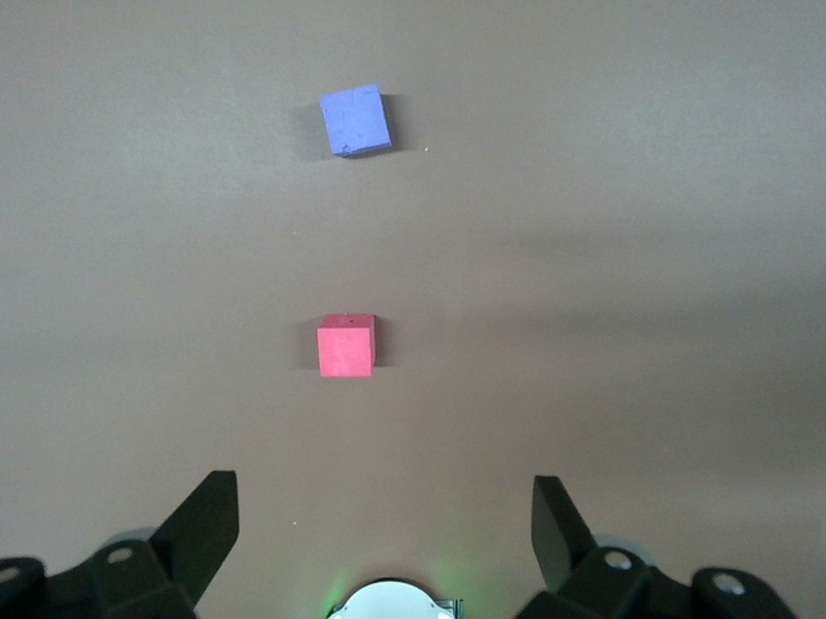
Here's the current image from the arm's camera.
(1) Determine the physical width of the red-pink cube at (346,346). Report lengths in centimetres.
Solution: Approximately 6.6 cm.
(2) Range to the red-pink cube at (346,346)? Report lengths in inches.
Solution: The camera is 22.6 in from the red-pink cube at (346,346).
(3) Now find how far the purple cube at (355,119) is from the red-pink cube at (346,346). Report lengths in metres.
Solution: Looks like 0.245 m.
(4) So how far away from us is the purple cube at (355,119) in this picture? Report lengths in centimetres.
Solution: Close to 51.2 cm.
